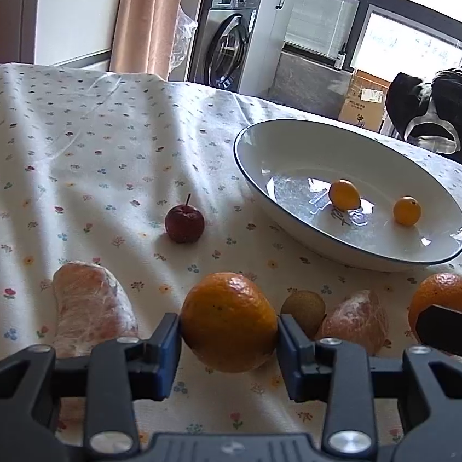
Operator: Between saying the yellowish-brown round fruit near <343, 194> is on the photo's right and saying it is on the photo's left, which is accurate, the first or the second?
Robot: the first
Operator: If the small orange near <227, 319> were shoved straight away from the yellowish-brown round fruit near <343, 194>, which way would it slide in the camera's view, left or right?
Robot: left
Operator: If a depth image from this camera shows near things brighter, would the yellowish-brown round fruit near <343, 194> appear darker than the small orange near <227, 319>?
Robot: yes
